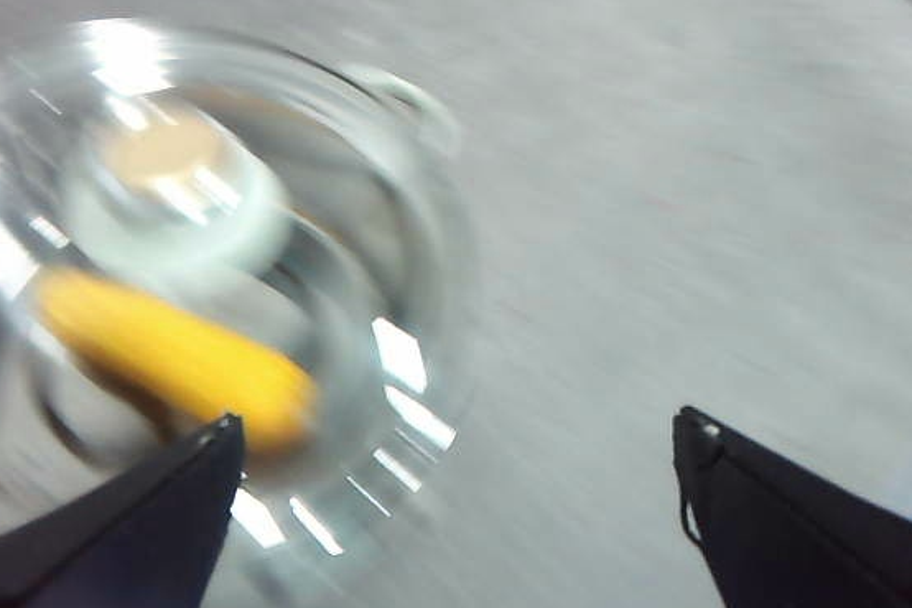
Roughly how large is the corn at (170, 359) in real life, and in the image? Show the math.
Physical size ≈ 13.6 cm
Endpoints: (38, 301), (312, 423)
Size in the image = √((312 - 38)² + (423 - 301)²) = 300 px
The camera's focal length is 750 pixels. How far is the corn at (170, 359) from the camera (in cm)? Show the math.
Depth = focal length × physical size / size in the image = 750 × 13.6 / 300 = 34.0 cm
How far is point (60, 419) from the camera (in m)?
0.340
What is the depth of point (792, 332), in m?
0.521
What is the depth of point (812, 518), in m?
0.092
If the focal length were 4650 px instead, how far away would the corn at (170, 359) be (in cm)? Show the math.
Depth = focal length × physical size / size in the image = 4650 × 13.6 / 300 = 210.8 cm
